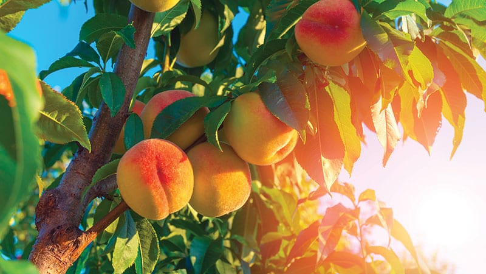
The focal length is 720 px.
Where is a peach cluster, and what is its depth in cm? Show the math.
Location: (203, 162)
Edges: (119, 186), (293, 129)
Span in pixels = √((293 - 119)² + (186 - 129)²) = 183 px
Actual span ≈ 17.6 cm
Distance = focal length · actual span / span in pixels = 720 · 17.6 / 183 = 69.2 cm
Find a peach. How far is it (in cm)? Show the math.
Location: (155, 178)
Edges: (143, 140), (166, 216)
Span in pixels = √((166 - 143)² + (216 - 140)²) = 79 px
Actual span ≈ 7.2 cm
Distance = focal length · actual span / span in pixels = 720 · 7.2 / 79 = 65.6 cm
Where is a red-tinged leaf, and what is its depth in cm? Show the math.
Location: (324, 136)
Edges: (317, 72), (325, 189)
Span in pixels = √((325 - 317)² + (189 - 72)²) = 117 px
Actual span ≈ 11.6 cm
Distance = focal length · actual span / span in pixels = 720 · 11.6 / 117 = 71.4 cm
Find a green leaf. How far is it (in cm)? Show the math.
Location: (180, 114)
Edges: (150, 135), (223, 96)
Span in pixels = √((223 - 150)² + (135 - 96)²) = 83 px
Actual span ≈ 8.2 cm
Distance = focal length · actual span / span in pixels = 720 · 8.2 / 83 = 71.1 cm
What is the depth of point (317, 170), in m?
0.70
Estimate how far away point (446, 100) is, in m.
0.75
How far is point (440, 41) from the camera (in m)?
0.74
